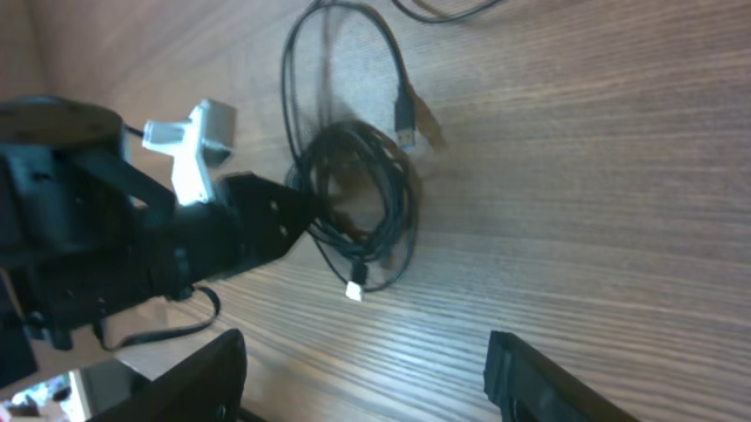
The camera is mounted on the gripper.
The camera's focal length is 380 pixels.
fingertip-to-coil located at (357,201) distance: 23.7 cm
